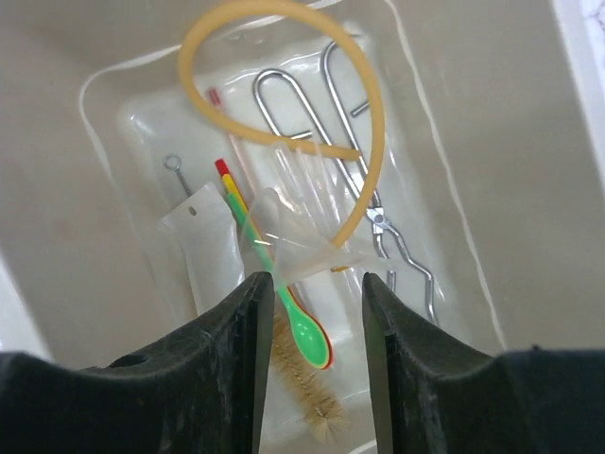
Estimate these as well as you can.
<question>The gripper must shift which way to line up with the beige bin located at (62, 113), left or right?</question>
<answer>left</answer>
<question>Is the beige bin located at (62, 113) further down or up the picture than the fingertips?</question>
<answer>up</answer>
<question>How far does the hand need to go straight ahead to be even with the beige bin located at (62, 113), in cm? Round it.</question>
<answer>8</answer>
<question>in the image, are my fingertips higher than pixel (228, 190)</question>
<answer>no</answer>
